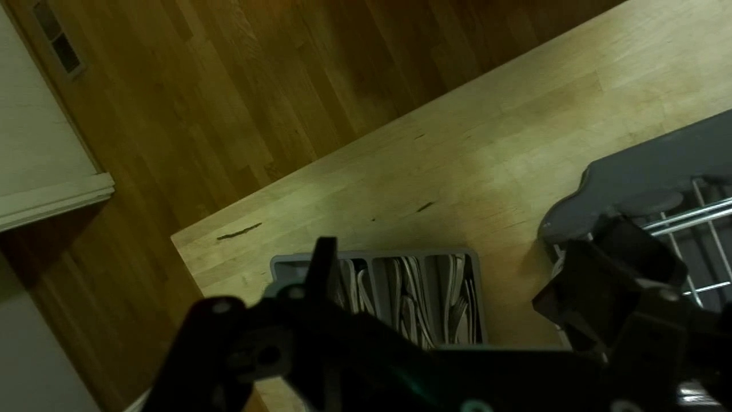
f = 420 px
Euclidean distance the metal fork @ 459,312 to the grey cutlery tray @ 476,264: 3 inches
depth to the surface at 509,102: 17 inches
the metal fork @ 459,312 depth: 19 inches
